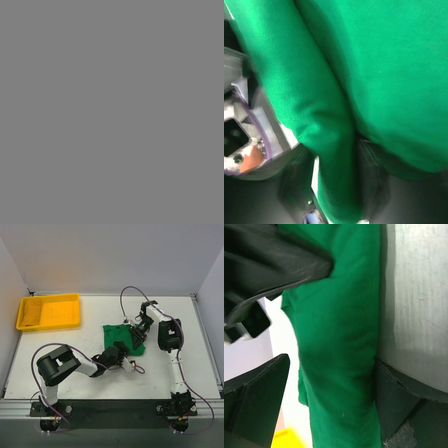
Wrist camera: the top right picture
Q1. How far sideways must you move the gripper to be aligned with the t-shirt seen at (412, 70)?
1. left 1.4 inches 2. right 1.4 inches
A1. 2.

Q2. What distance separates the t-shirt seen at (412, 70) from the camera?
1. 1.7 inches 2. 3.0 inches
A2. 2.

